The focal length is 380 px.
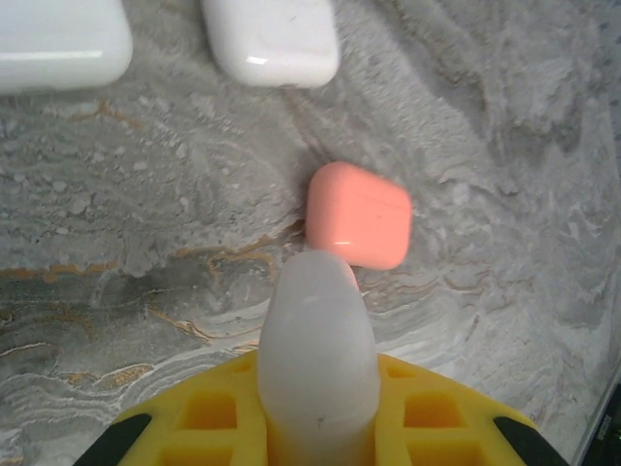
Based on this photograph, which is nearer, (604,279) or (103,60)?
(103,60)

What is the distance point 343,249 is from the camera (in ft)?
0.53

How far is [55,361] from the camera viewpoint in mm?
110

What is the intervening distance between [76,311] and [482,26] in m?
0.33

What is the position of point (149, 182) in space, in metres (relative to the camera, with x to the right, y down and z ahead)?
(-0.057, -0.018, 0.130)

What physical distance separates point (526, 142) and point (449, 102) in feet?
0.42

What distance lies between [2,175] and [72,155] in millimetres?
18

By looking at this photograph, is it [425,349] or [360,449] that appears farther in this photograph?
[425,349]

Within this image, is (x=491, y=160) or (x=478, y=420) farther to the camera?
(x=491, y=160)

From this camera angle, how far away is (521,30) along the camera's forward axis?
34.9cm

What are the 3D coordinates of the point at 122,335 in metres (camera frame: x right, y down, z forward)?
(-0.062, 0.033, 0.122)

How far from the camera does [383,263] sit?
0.591 feet

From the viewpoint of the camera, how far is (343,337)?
0.06 metres

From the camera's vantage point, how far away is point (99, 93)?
121 mm

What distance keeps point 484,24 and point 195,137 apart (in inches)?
10.78

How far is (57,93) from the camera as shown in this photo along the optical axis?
4.49 inches

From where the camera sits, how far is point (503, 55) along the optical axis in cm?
31.9
